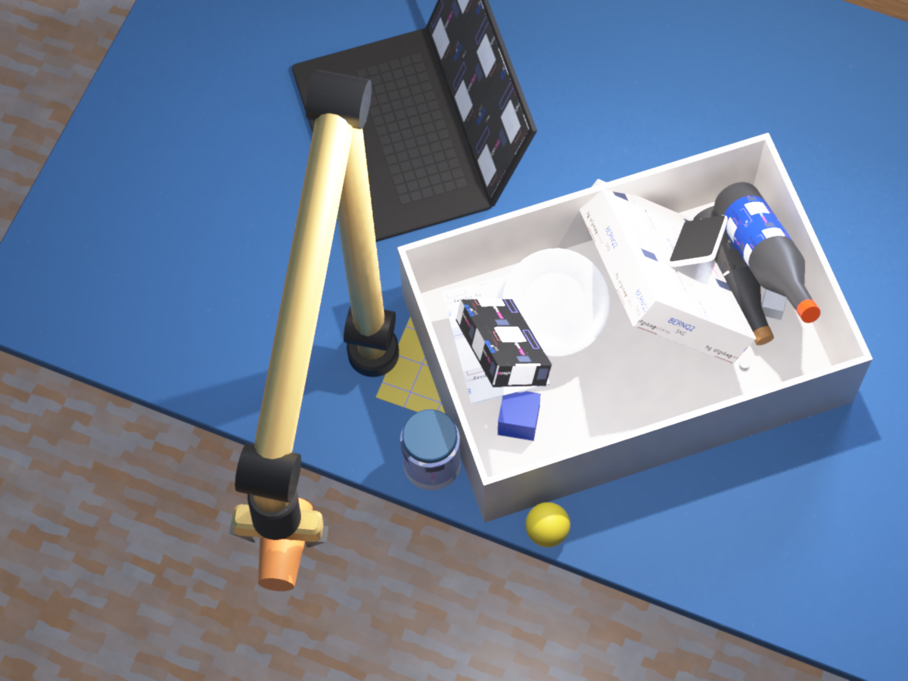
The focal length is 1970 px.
<question>Please verify whether the lens is less than 1 m from the ball seen at 548,524. Reply YES or NO.</question>
<answer>NO</answer>
<question>From where this photo was taken, how far away is the laptop seen at 436,117? (in meters) Leave out the unit.</question>
<answer>3.24</answer>
<question>Is the jar seen at 430,449 less than 5.3 m from the camera? Reply YES or NO.</question>
<answer>YES</answer>
<question>Depth of the surface at 634,237 from the viewer? (in meters) Leave out the unit.</question>
<answer>2.94</answer>
